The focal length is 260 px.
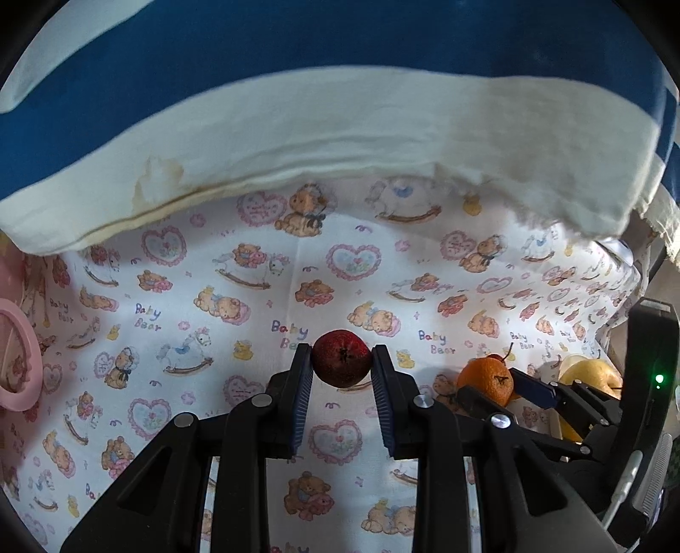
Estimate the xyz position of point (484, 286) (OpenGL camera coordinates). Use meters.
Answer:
(0.129, -0.002, -0.205)

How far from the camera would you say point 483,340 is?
0.804 feet

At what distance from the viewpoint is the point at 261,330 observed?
0.666ft

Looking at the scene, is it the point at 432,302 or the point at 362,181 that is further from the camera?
the point at 432,302

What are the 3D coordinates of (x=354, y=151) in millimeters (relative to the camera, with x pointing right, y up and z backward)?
(6, 49, -88)

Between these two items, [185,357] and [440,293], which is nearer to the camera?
[185,357]

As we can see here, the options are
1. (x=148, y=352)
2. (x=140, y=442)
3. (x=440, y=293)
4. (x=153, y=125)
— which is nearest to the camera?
(x=153, y=125)

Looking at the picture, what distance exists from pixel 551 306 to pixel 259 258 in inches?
13.79

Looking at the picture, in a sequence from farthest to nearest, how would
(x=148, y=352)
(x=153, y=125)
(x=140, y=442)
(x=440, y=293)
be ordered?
(x=440, y=293)
(x=148, y=352)
(x=140, y=442)
(x=153, y=125)

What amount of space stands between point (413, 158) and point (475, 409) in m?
0.157

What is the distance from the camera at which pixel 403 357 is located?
0.697 feet

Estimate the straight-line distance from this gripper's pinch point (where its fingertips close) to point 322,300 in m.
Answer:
0.083

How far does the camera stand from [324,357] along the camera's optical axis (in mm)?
112

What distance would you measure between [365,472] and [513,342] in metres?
0.225

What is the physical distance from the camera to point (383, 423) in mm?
82

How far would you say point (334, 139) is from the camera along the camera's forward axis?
8.4 centimetres

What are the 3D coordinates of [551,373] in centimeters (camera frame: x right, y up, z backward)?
(25.8, -10.9, -22.4)

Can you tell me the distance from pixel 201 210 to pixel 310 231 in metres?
0.069

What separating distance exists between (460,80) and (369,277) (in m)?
0.143

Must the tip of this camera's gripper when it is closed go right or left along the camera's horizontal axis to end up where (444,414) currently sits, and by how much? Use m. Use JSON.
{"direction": "right", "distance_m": 0.033}

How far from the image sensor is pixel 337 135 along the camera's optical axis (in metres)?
0.083

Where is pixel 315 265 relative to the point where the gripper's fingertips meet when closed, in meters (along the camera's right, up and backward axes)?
(-0.016, 0.047, -0.049)

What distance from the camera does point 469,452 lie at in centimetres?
6.1

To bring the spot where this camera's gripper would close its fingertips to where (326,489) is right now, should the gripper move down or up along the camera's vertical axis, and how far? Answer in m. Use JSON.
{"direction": "down", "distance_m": 0.094}

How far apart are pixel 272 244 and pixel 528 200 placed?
14.3 centimetres

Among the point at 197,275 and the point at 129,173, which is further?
the point at 197,275

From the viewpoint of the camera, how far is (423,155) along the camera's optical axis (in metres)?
0.088
